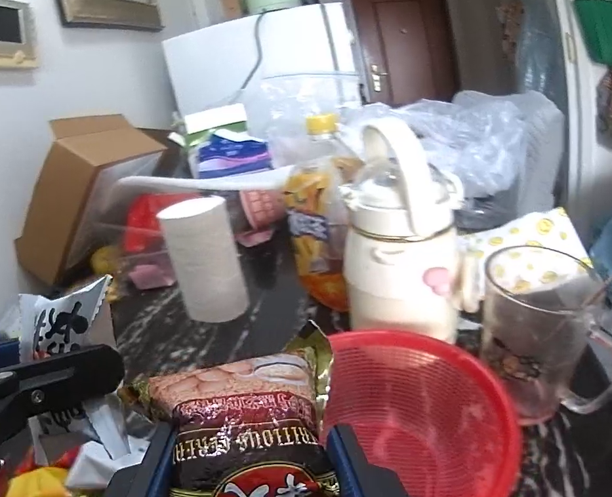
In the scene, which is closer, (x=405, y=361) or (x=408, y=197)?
(x=408, y=197)

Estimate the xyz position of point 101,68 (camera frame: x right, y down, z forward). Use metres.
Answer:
(-0.477, -0.472, 0.841)

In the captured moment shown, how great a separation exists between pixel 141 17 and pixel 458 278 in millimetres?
1143

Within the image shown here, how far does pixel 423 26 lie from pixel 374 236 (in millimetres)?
3867

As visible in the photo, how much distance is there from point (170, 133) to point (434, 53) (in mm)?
3450

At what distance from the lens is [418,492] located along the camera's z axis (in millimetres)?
215

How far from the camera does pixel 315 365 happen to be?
14.4 cm

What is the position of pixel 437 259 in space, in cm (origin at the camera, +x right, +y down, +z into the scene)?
(9.4, 0.5, 28.0)

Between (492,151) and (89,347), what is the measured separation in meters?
0.636

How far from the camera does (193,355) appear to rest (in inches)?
15.20

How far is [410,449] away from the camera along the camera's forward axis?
0.817 ft

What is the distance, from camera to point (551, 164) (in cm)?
52.2

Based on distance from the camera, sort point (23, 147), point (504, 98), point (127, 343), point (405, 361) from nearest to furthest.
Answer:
point (405, 361) < point (127, 343) < point (23, 147) < point (504, 98)

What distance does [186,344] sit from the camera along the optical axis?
407 mm

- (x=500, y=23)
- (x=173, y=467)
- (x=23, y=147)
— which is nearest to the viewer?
(x=173, y=467)

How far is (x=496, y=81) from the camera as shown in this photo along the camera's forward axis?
2725 mm

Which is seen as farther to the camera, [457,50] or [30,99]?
[457,50]

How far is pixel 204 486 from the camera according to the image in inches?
3.27

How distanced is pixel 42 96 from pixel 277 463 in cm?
83.3

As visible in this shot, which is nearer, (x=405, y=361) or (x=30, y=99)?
(x=405, y=361)

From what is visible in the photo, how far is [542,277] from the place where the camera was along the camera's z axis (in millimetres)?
263

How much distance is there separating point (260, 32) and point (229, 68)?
0.132 m

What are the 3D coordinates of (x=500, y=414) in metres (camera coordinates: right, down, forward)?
(0.117, 0.090, 0.203)
